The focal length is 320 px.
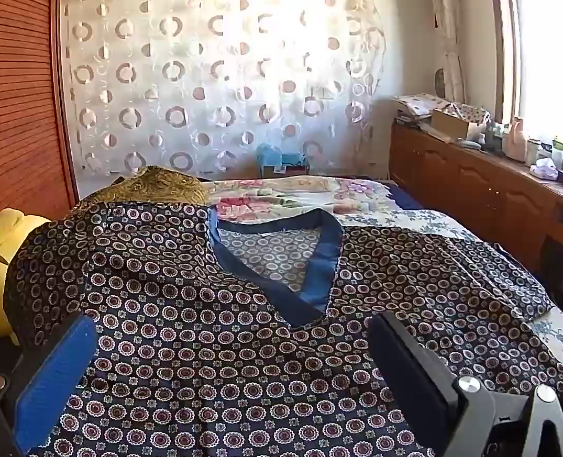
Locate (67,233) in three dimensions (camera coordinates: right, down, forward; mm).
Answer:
(-243, 7, 313)

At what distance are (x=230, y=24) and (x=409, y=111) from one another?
4.403ft

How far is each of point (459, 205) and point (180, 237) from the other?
176.1cm

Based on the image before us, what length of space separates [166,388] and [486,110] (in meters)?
2.350

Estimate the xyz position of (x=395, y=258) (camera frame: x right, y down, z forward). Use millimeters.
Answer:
(165, 42, 447)

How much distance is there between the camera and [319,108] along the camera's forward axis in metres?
2.159

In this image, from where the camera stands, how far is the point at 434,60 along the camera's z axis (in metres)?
2.145

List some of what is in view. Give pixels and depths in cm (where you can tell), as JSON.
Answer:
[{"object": "wooden cabinet", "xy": [474, 178], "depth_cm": 155.0}, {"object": "blue V-neck band", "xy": [317, 272]}, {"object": "bed", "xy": [343, 193], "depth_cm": 150.8}, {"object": "gold-patterned pillow", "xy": [154, 186], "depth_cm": 50.6}]

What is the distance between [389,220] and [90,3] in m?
2.325

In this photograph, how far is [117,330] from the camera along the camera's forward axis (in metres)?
0.268

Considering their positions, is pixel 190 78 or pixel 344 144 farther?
pixel 344 144

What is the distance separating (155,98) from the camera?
1933 mm

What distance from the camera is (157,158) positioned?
6.902ft

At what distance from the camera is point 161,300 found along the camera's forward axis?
0.306 meters

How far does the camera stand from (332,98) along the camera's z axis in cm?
214.3

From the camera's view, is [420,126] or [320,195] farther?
[420,126]

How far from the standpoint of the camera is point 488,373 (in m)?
0.266

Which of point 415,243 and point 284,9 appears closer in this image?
point 415,243
